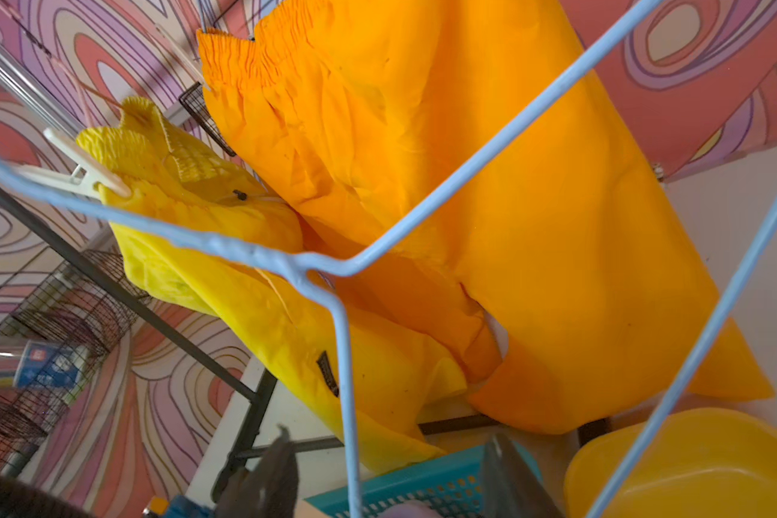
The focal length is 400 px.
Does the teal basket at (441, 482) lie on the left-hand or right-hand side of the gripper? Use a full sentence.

Horizontally, the teal basket is offset from the gripper to the right.

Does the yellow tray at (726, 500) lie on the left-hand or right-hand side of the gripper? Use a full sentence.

Horizontally, the yellow tray is offset from the gripper to the right.

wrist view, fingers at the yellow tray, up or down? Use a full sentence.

In the wrist camera image, pointing straight at the yellow tray requires the gripper to move down.

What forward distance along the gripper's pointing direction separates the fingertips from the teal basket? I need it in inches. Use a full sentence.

The remaining forward travel before the fingers are even with the teal basket is 6.8 inches.

